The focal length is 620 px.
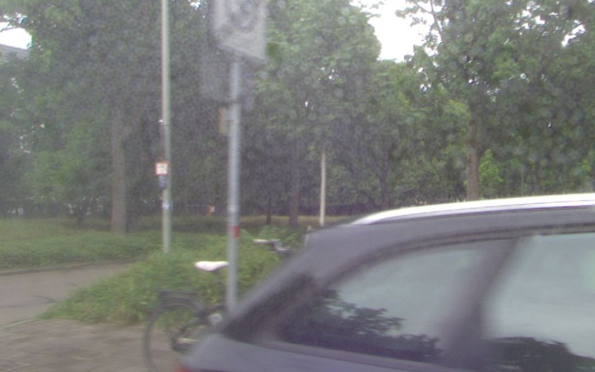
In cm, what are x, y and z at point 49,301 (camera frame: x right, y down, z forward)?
(-425, 192, 1110)

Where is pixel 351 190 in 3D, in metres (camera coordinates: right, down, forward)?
(5.58, 0.44, 62.07)

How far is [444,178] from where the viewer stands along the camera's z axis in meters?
66.6

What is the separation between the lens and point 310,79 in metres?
13.1

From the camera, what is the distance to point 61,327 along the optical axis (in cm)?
816

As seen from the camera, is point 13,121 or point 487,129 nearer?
point 487,129

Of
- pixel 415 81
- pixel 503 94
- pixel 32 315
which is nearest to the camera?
pixel 32 315

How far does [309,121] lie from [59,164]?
19976mm

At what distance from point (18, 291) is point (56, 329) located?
4761mm

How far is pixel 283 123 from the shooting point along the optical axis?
43.6 feet

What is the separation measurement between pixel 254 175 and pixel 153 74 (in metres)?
18.4

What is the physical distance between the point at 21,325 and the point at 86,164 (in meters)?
20.2

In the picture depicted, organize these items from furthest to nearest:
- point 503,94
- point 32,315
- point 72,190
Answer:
1. point 72,190
2. point 503,94
3. point 32,315

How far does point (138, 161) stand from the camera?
27156mm

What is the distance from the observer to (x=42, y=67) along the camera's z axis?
20.2 m

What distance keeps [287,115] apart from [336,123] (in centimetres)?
114

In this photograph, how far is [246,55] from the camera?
4674 millimetres

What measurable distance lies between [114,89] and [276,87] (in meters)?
9.55

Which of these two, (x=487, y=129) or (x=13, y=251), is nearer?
(x=13, y=251)

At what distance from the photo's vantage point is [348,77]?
1303 centimetres

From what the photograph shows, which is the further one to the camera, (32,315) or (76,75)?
(76,75)

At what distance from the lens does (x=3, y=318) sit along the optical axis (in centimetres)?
932

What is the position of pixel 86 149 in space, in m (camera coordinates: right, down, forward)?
(-9.45, -1.56, 29.22)
